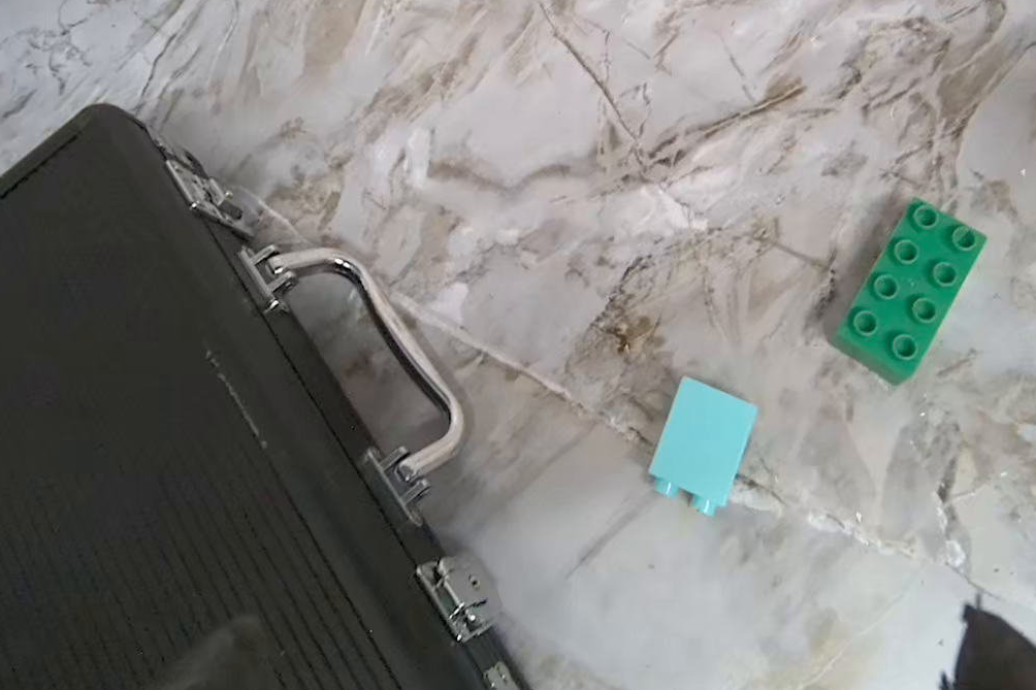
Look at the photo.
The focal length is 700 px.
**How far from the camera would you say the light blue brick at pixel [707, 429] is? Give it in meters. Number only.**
0.271

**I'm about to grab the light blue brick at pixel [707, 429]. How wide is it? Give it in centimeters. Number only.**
3.2

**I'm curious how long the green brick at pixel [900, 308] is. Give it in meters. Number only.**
0.067

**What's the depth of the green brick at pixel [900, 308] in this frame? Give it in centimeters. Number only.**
27.3

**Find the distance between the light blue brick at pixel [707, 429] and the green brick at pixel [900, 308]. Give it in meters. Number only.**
0.088

